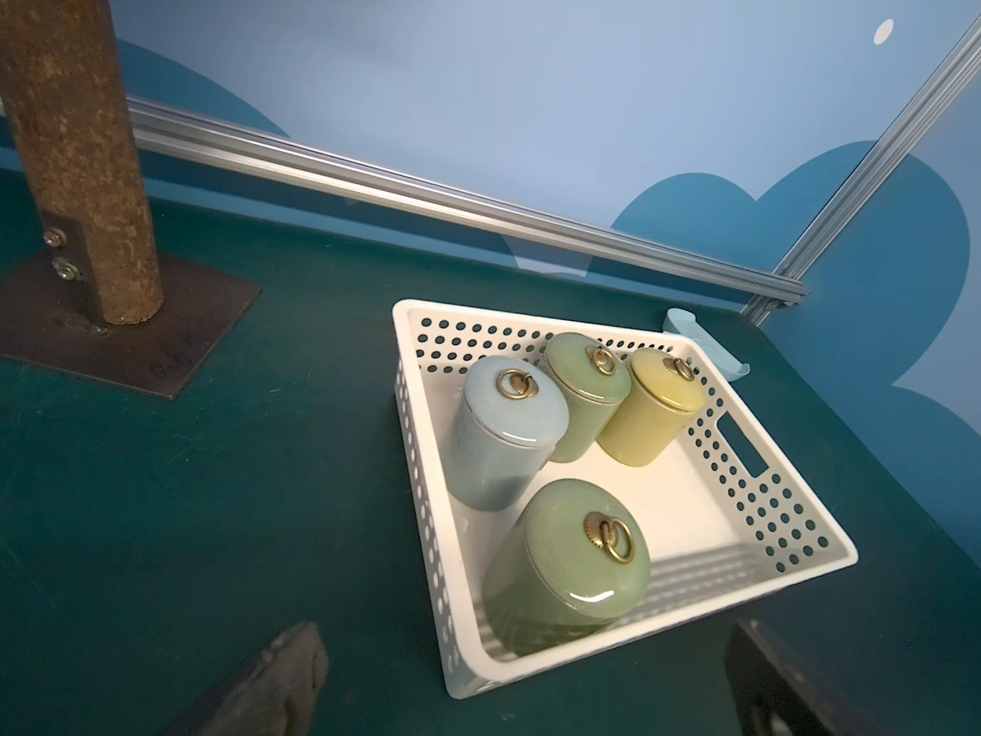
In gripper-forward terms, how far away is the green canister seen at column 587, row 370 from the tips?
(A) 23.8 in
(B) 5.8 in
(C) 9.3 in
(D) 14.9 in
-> C
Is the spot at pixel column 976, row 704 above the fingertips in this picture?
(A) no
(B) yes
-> A
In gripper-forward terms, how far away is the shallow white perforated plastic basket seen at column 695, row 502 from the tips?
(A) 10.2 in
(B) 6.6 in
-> A
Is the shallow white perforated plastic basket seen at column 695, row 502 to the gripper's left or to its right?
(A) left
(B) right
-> B
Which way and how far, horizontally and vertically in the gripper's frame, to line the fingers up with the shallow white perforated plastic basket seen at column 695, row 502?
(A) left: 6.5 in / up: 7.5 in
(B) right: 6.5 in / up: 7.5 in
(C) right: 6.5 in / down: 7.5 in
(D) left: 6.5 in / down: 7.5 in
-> C
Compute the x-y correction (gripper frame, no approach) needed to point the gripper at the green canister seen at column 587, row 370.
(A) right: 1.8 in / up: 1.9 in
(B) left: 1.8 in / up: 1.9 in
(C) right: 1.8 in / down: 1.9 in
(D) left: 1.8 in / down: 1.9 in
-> C
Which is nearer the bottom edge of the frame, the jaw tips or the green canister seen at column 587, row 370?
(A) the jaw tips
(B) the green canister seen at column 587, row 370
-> A
